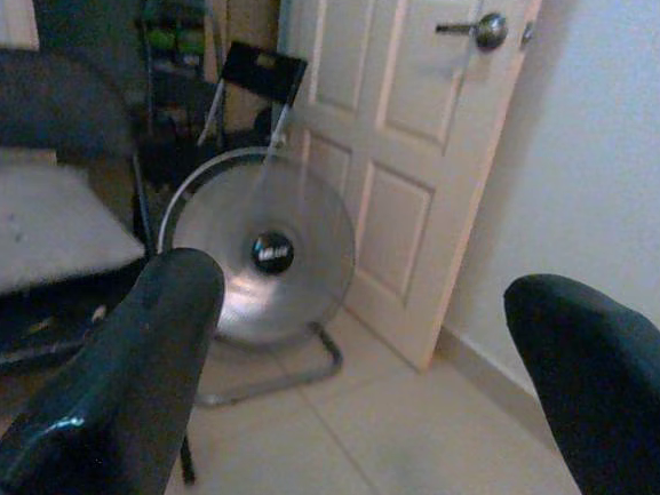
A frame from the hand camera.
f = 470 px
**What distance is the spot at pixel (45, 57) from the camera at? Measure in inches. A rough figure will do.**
31

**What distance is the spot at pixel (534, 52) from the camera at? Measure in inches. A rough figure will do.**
35

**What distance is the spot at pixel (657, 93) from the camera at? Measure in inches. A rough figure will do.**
30

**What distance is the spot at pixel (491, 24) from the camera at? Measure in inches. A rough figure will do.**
34

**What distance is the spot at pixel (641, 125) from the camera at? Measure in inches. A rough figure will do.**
31

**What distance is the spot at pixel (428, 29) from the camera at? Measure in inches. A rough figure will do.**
38

